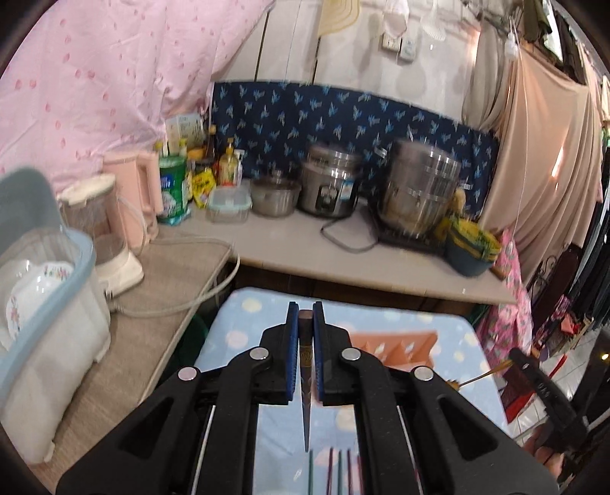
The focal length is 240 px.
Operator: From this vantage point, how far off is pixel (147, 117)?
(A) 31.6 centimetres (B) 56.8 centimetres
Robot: B
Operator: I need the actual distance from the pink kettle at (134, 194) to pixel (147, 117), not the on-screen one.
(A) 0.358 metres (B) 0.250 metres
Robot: A
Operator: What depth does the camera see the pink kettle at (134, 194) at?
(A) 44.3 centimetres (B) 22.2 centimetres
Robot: A
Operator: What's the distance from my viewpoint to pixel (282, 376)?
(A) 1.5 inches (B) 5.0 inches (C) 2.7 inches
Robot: C
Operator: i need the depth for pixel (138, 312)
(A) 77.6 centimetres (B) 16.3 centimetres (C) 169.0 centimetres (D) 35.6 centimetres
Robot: D
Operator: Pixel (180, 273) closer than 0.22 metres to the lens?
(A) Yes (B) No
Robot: B
